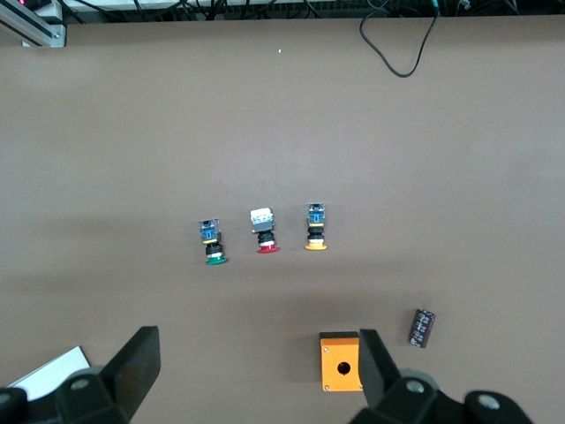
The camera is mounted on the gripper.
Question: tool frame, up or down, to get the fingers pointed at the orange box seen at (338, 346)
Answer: down

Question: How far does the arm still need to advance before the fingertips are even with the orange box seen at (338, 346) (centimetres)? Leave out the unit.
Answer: 38.1

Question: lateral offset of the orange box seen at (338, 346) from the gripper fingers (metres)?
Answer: right 0.104

